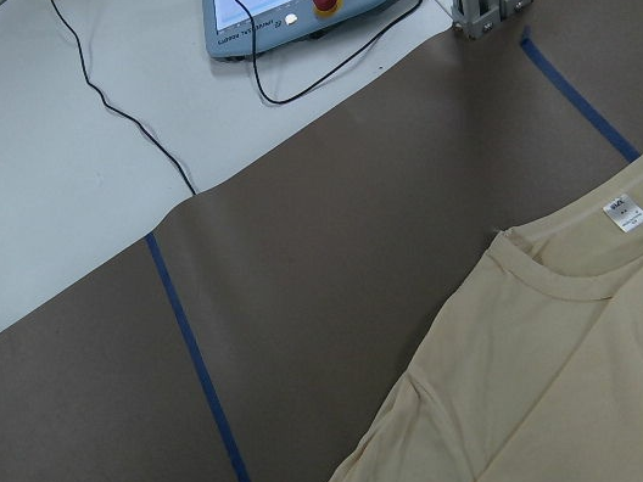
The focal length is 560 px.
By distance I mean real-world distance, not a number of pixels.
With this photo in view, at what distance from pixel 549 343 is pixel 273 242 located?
24.9 centimetres

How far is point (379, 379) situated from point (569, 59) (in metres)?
0.32

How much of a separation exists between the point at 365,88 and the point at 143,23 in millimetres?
457

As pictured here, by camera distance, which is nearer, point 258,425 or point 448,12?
point 258,425

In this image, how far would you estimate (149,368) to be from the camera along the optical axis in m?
0.52

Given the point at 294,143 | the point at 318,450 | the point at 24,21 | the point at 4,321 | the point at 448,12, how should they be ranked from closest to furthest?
the point at 318,450
the point at 294,143
the point at 448,12
the point at 4,321
the point at 24,21

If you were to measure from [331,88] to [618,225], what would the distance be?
1.215ft

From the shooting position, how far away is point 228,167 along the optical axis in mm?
690

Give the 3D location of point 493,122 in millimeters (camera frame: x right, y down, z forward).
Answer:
(149, -103, 492)

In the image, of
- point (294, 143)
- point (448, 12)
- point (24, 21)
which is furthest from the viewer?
point (24, 21)

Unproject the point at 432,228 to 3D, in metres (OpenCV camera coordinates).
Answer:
(0.094, -0.011, 0.477)

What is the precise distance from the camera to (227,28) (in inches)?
28.90

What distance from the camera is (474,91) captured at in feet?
1.67

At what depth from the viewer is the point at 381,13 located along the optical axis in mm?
692

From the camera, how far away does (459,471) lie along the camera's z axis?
406 mm

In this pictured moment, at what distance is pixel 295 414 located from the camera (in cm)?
46.0

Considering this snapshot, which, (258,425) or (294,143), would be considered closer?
(258,425)

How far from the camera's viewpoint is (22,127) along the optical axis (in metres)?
0.84

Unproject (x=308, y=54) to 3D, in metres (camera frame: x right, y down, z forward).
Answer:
(-0.016, -0.235, 0.709)

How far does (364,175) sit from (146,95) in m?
0.41

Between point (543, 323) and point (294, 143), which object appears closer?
point (543, 323)

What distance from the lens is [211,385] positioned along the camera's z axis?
0.49m

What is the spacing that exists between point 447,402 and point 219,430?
7.59 inches
